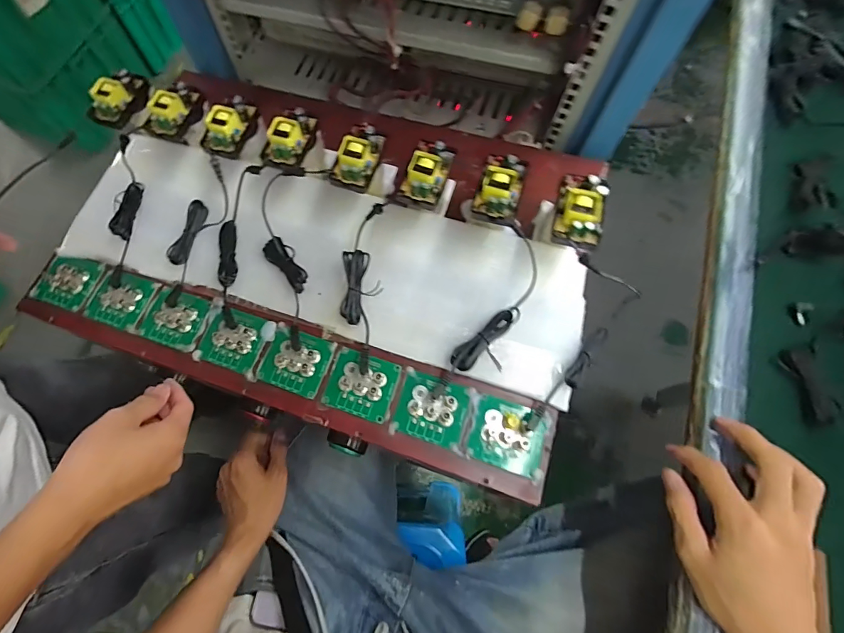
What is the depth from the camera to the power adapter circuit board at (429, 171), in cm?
41.8
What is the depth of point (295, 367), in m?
0.446
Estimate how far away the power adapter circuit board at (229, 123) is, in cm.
46.2
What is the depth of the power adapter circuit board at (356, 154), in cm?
43.4
